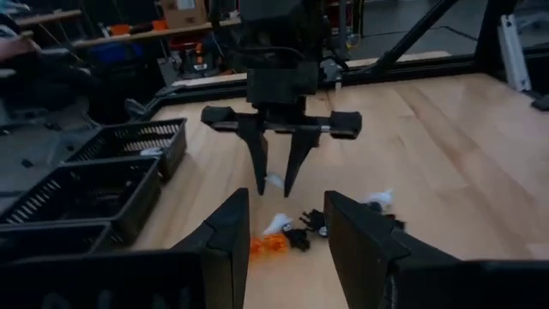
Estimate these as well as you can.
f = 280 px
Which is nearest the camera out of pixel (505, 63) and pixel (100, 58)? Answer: The closer one is pixel (505, 63).
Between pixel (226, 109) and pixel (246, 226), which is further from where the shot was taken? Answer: Pixel (226, 109) is the farther one.
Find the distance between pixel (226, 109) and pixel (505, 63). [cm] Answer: Roughly 53.1 centimetres in a straight line.
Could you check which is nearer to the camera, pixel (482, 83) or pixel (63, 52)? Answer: The nearer one is pixel (482, 83).
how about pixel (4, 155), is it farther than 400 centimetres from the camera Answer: No.
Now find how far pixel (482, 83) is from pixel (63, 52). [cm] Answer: Estimated: 278.2 centimetres.
